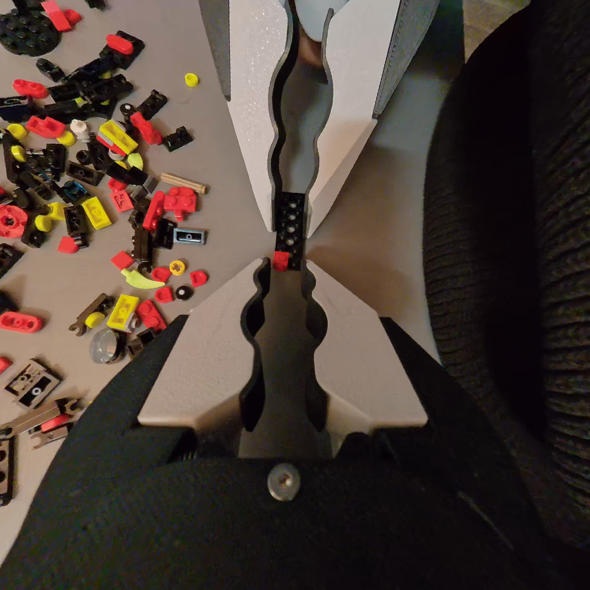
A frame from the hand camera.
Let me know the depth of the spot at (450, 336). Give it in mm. The spot at (450, 336) sits about 157 millimetres away.
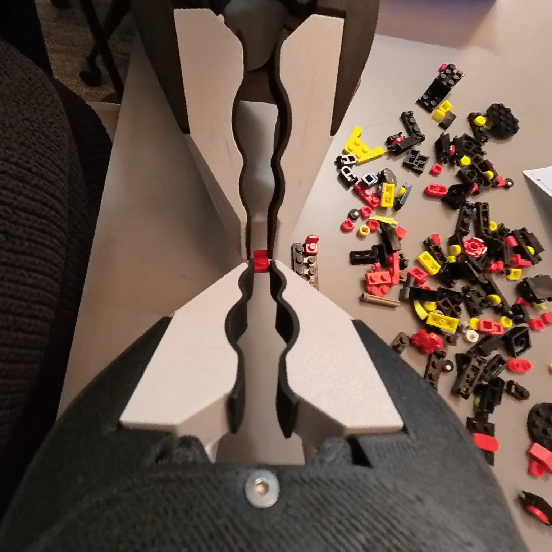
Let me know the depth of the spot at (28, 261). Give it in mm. The spot at (28, 261) sits about 121 millimetres away.
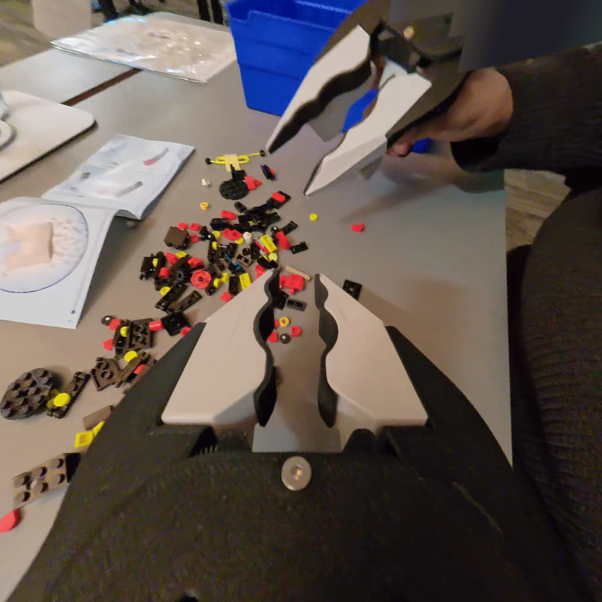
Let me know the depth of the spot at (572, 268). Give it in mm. The spot at (572, 268) sits about 186 millimetres away.
